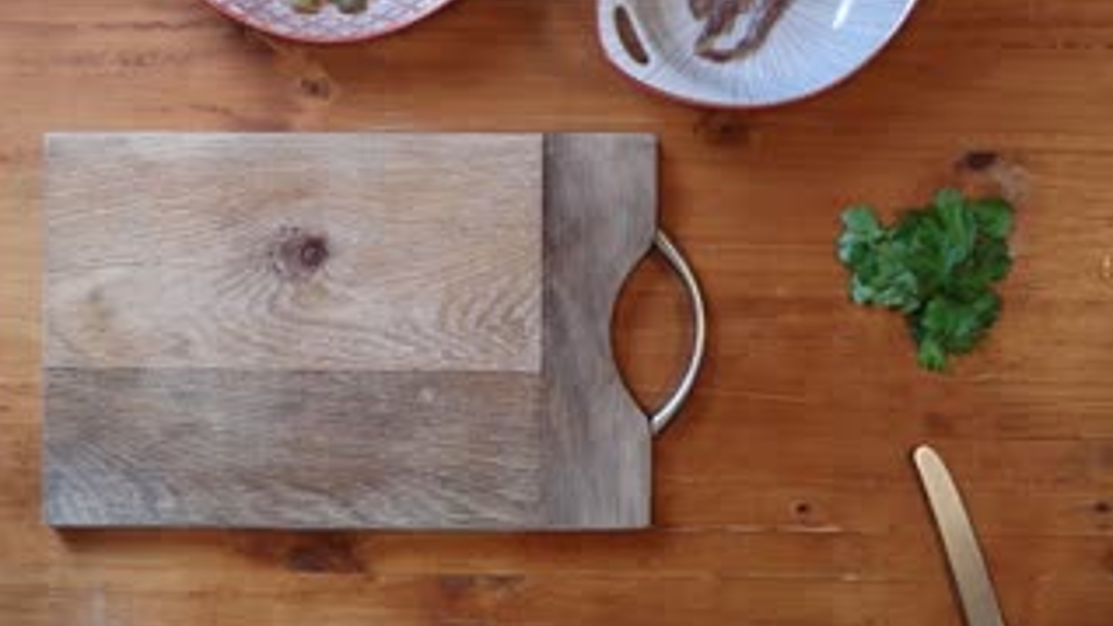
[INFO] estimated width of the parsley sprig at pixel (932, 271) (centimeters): 8.9
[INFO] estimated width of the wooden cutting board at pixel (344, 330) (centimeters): 20.6
